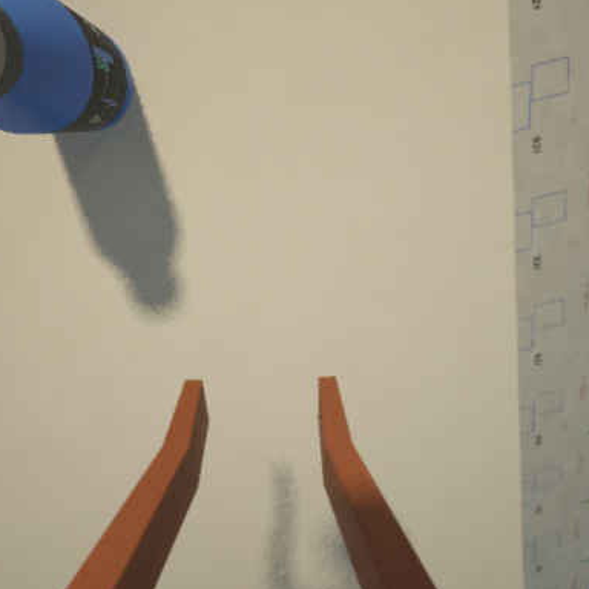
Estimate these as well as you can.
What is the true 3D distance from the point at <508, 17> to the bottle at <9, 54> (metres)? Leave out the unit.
0.255
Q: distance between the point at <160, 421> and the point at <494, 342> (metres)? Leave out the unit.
0.247
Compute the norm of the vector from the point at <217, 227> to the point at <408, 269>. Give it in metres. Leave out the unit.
0.127
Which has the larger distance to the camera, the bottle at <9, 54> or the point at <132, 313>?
point at <132, 313>
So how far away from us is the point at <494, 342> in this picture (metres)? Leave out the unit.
0.348
